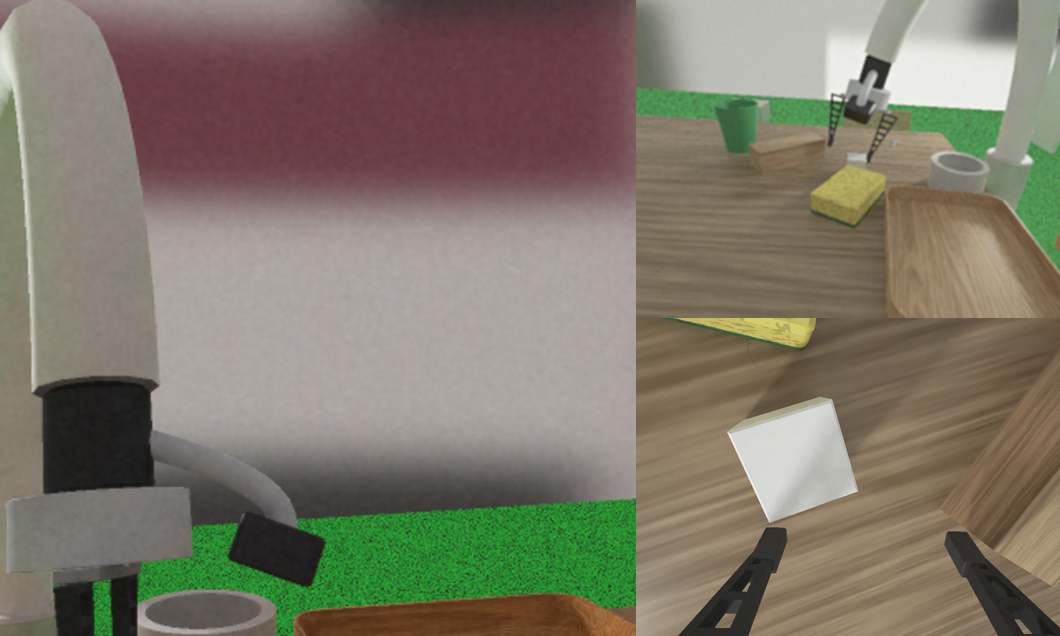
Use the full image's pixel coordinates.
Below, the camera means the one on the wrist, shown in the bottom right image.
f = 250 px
1. Estimate the real-world distance between the spot at (853, 541) and the cube near (795, 457). A rough figure will do.
74 mm
2. Between the spot at (859, 354) and the spot at (904, 561), what's the distance? A rough figure will do.
118 mm
3. Does the spot at (890, 342) appear closer to the camera than the spot at (853, 541) in this picture? Answer yes or no.
Yes
4. is the spot at (963, 598) nearer to camera compared to the cube near (795, 457)
Answer yes or no.
No
5. Which is more close to camera, the spot at (859, 354) or the spot at (904, 561)?
The spot at (859, 354)
